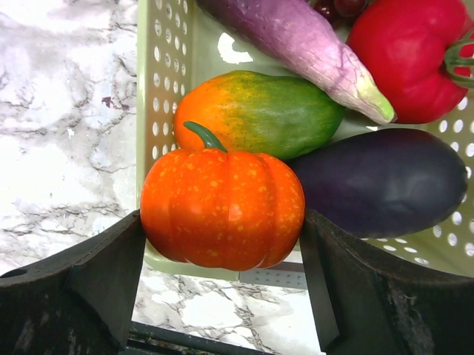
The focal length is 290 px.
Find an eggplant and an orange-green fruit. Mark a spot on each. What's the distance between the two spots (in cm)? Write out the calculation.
Eggplant: at (390, 183), depth ≈ 17.0 cm
Orange-green fruit: at (282, 117), depth ≈ 18.5 cm
Offset across the image ≈ 7.4 cm
Depth offset = 18.5 − 17.0 = 1.5 cm
Total distance = √(offset across the image² + depth offset²) = √(7.4² + 1.5²) = 7.6 cm
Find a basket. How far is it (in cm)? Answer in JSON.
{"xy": [185, 48], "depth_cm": 21.9}
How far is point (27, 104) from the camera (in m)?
0.260
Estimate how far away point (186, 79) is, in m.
0.225
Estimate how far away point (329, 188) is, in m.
0.185
